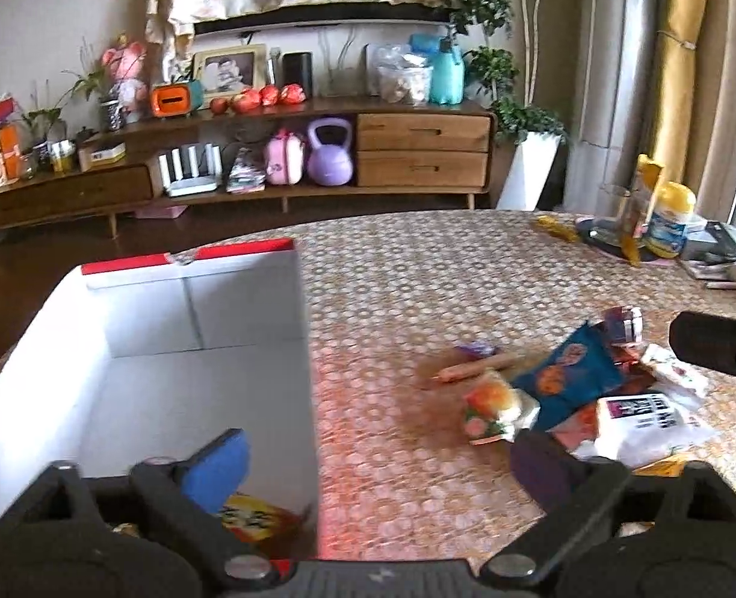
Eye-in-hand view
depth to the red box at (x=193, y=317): 15 inches
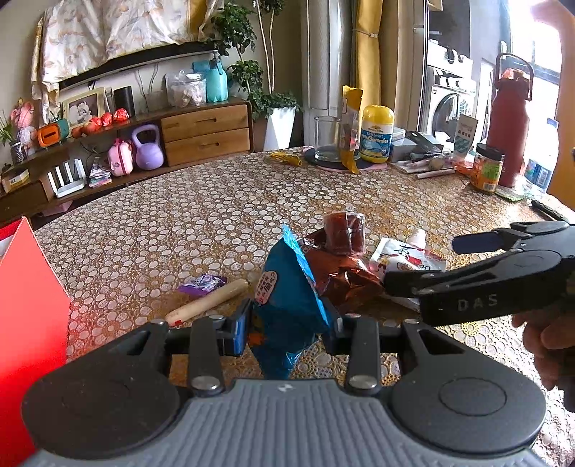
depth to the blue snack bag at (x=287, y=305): 5 inches
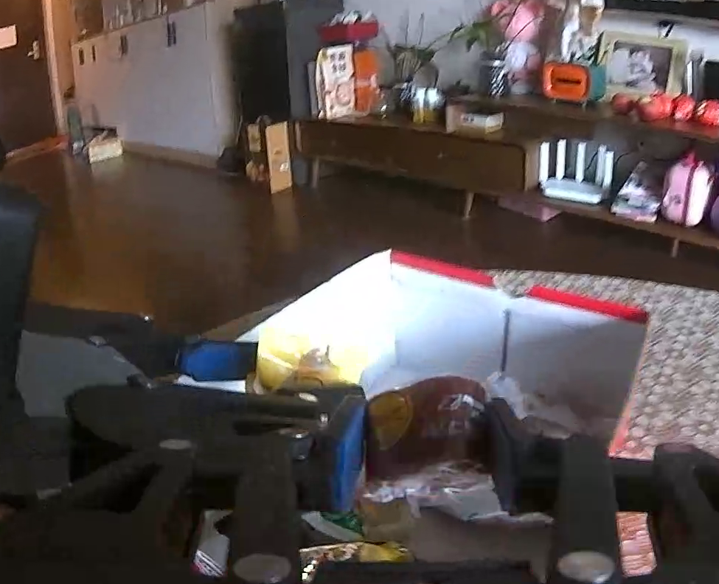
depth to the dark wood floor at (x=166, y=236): 89 inches
